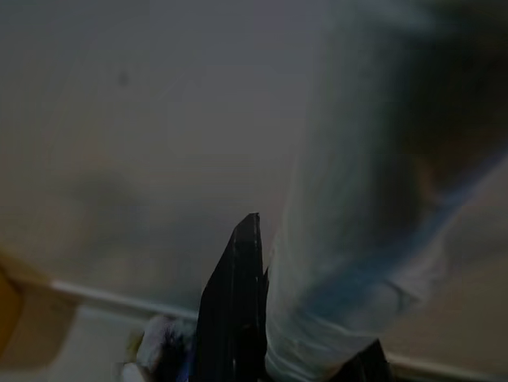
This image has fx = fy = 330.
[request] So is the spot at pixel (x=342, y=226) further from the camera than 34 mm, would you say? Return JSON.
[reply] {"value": true}
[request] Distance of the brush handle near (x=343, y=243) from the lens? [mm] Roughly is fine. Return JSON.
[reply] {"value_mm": 74}
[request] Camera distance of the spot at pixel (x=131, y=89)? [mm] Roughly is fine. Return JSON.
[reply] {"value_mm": 339}
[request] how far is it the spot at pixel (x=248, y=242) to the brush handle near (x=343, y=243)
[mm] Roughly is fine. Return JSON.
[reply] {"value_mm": 26}
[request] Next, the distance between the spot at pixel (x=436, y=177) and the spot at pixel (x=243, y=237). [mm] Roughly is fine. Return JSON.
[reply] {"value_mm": 67}
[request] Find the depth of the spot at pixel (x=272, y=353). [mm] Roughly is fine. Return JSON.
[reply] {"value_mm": 65}
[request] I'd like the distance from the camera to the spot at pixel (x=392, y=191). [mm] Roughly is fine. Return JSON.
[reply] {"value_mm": 88}
